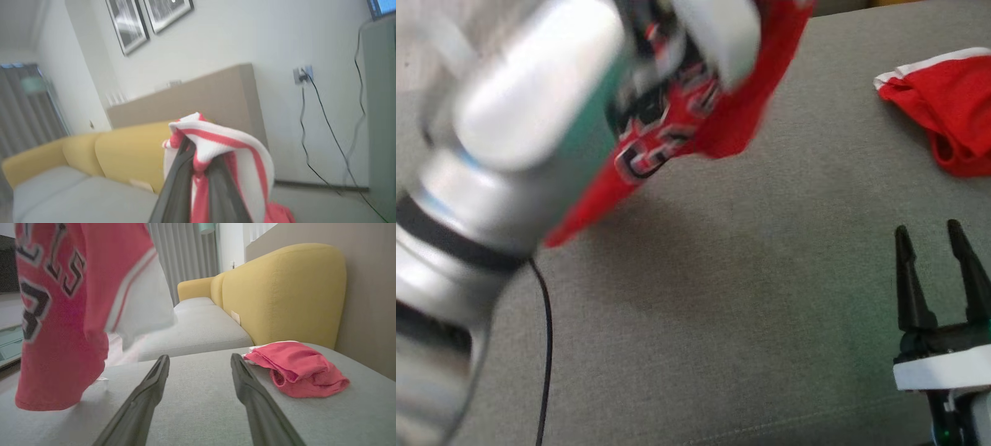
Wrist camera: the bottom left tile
Question: Calculate the distance from the yellow sofa located at [279, 291] to pixel [142, 367]. I need it in m. Return JSON.
Answer: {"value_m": 0.529}

Question: How far does pixel [353, 258] lie from the point of view of this shot in m? Return JSON.
Answer: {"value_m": 0.491}

Question: is pixel [209, 430] more distant from the lens than the yellow sofa located at [279, 291]
Return JSON.
Answer: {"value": false}

Question: how far is pixel [76, 412] from pixel [209, 430] in real life
I need it in m. Return JSON.
Answer: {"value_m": 0.269}

Question: Depth to pixel [122, 396], please. I need it in m. Return JSON.
Answer: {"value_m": 0.321}

Question: How much distance separates the camera from pixel [343, 414] in m? Return JSON.
Answer: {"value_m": 0.217}

Question: What depth does the camera see pixel [142, 367] at in m? Return JSON.
Answer: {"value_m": 0.442}

